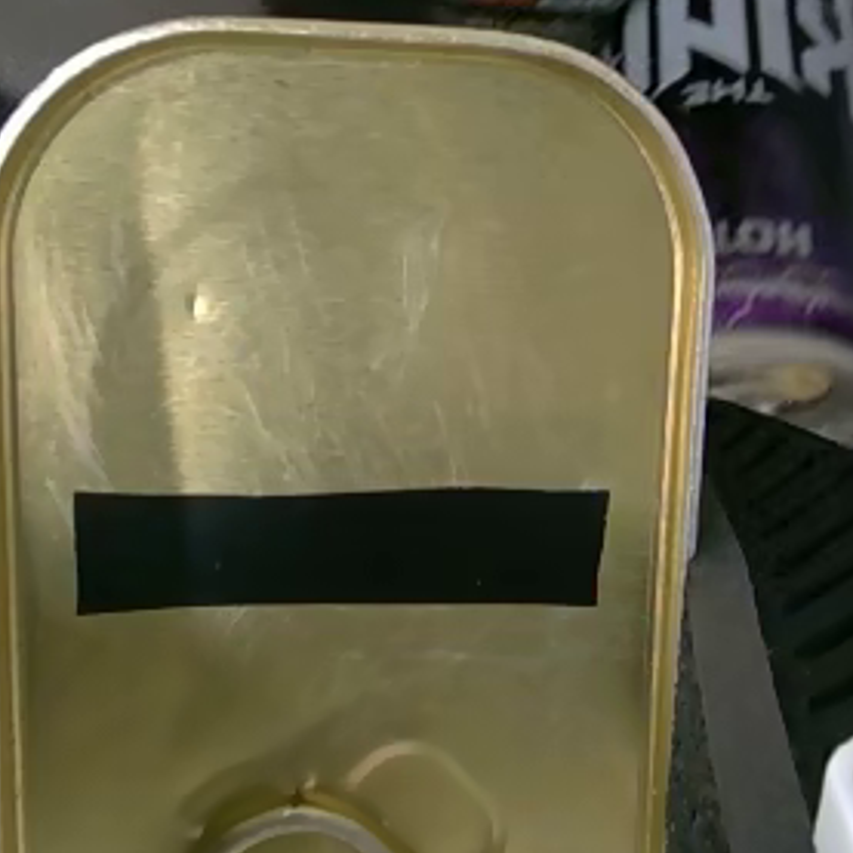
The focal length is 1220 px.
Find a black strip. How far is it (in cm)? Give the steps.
Location: (454, 549)
Edges: (78, 554), (602, 549)
Apparent span = √((602 - 78)² + (554 - 549)²) = 524 px
Actual span ≈ 4.0 cm
Depth = focal length × actual span / apparent span = 1220 × 4.0 / 524 = 9.3 cm
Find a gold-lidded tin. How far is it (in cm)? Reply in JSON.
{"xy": [343, 303], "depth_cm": 9.2}
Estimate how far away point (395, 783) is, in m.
0.096
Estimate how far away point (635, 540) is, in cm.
9.6
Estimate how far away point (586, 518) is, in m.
0.095
